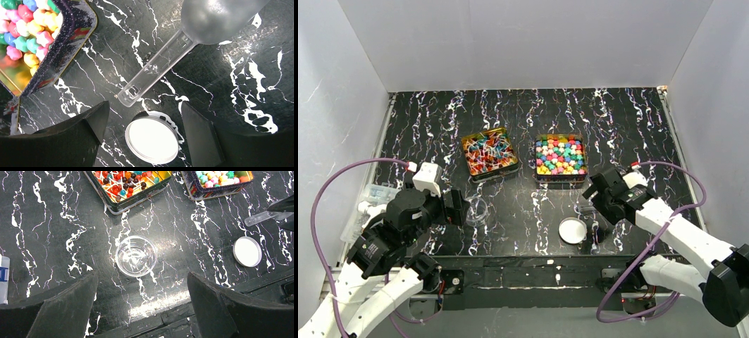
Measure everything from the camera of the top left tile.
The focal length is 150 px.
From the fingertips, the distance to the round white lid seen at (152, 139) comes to 110 millimeters.
